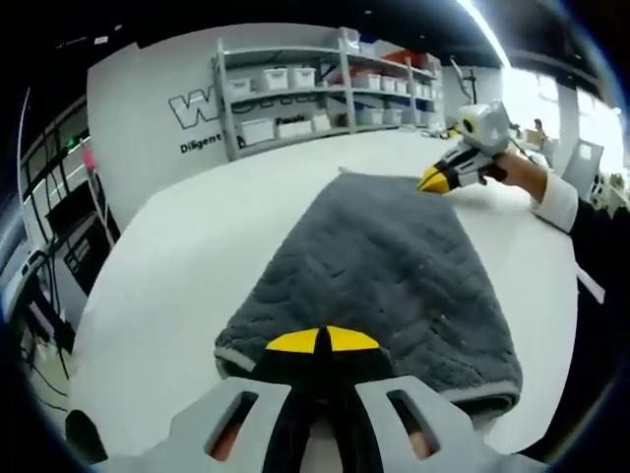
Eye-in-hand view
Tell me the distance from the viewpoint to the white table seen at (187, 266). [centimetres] Around 22.5 cm.
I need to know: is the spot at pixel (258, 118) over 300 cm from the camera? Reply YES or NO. NO.
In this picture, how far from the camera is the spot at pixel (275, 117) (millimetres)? 2421 mm, roughly.
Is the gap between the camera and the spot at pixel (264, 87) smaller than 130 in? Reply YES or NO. YES.
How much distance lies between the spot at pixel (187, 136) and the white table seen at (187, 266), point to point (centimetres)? roughly 254.7 cm
